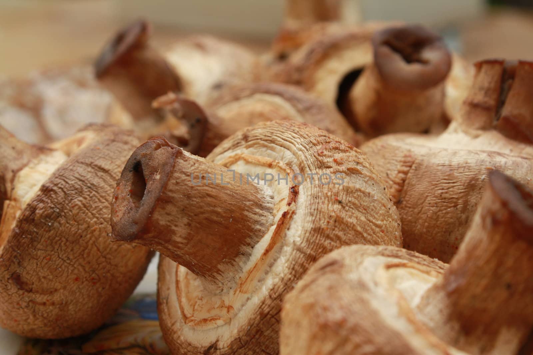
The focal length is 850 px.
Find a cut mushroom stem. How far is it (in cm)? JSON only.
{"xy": [190, 211], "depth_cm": 14.5}
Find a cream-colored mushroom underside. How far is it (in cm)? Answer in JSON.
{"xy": [258, 269], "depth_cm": 14.6}
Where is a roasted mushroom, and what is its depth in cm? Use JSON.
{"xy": [247, 114], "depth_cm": 19.3}
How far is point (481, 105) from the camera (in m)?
0.173
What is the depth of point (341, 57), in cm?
22.6
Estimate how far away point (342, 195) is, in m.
0.148
